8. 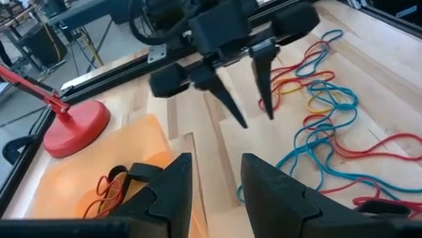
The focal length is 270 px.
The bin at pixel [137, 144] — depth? ~44.1 centimetres
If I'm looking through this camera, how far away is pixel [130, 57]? ~73.6 centimetres
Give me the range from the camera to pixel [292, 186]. ~7.7 centimetres
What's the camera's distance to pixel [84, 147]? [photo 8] ~50.0 centimetres
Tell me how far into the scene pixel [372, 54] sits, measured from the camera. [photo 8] ~41.4 centimetres
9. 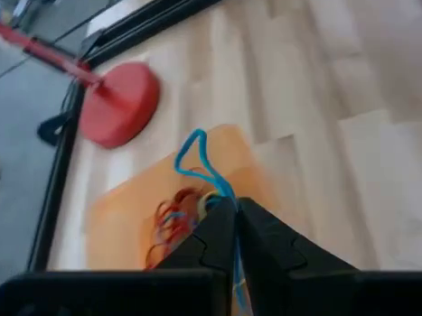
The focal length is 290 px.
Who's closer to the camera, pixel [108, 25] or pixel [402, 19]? pixel [402, 19]
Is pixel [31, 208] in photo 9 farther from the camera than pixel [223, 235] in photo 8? yes
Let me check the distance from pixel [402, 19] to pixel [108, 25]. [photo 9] ~50.8 centimetres
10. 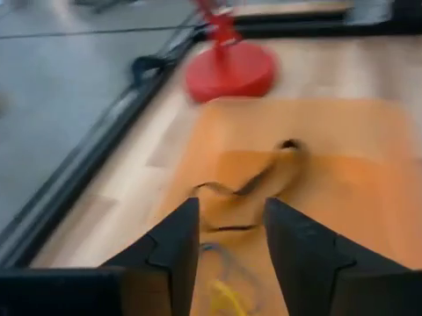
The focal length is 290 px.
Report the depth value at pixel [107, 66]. ~257.9 centimetres
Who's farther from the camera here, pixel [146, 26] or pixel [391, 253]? pixel [146, 26]
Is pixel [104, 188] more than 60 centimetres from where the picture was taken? no
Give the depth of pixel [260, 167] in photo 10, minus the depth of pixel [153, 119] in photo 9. -10.8 centimetres
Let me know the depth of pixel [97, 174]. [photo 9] ~43.0 centimetres
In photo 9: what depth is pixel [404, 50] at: ~28.2 centimetres
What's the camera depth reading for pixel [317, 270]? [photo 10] ~6.6 centimetres
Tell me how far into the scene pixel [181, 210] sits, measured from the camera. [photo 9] ~30.1 centimetres
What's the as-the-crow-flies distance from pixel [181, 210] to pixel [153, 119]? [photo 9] ~17.1 centimetres
